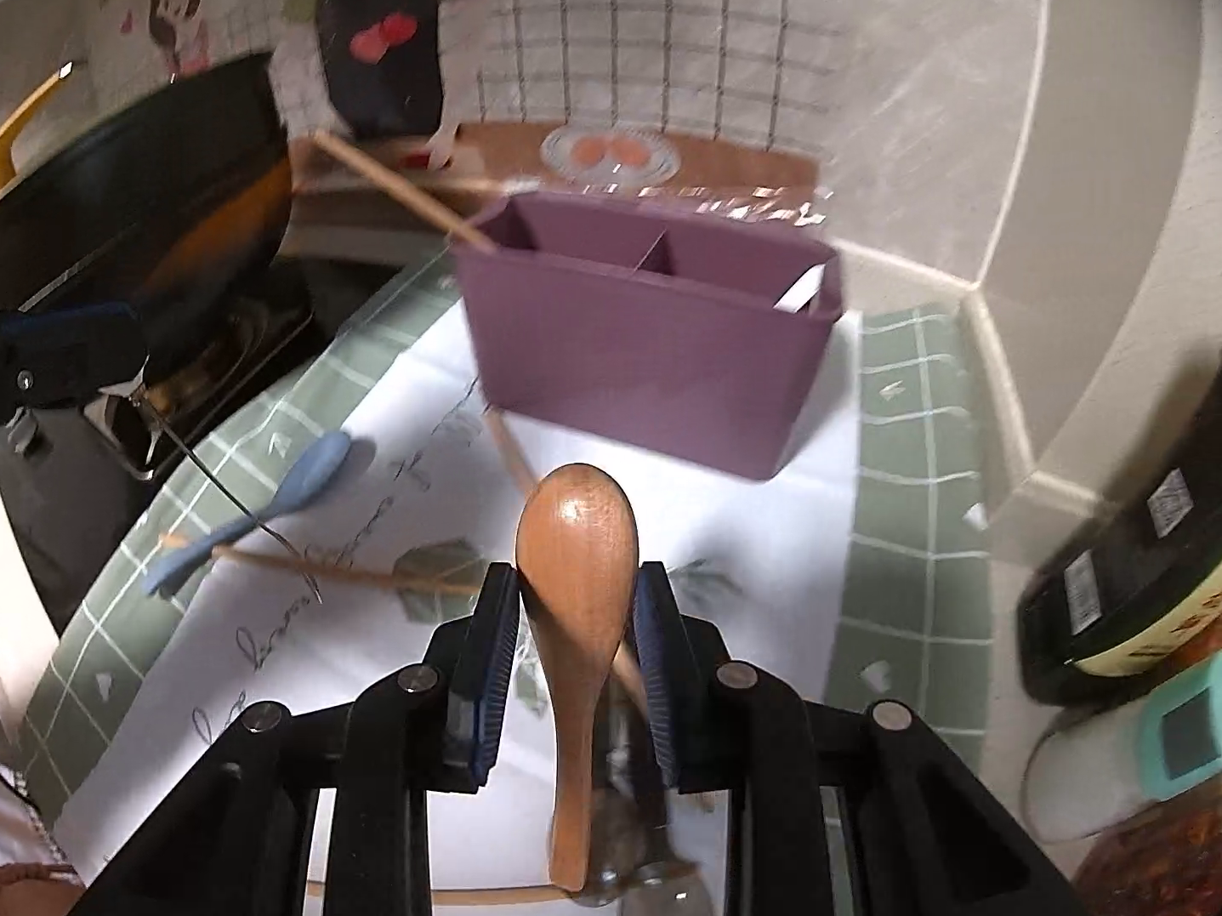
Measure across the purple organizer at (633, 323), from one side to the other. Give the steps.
Real span ≈ 12.9 cm
Edge pixels: (603, 435), (667, 207)
Span in pixels = √((667 - 603)² + (435 - 207)²) = 237 px
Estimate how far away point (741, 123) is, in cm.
31.7
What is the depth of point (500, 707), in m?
0.081
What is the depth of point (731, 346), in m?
0.214
